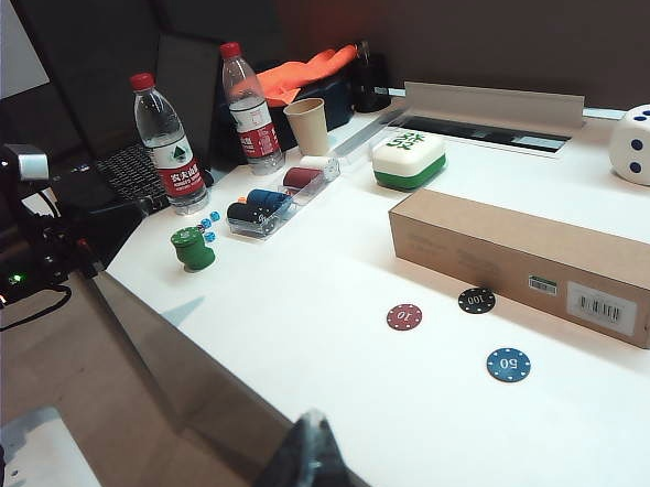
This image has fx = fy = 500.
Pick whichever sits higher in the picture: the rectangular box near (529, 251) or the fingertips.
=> the rectangular box near (529, 251)
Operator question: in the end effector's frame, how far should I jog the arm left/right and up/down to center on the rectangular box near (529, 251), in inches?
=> 6.6in to the right, then 7.6in down
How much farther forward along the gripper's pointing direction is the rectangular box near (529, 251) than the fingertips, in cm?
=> 34.2cm
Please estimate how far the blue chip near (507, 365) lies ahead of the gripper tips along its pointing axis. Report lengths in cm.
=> 26.6cm
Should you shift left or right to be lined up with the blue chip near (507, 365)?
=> right
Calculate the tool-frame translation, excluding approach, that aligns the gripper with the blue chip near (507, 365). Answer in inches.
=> 5.5in to the right, then 10.5in down
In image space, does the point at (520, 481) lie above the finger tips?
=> no
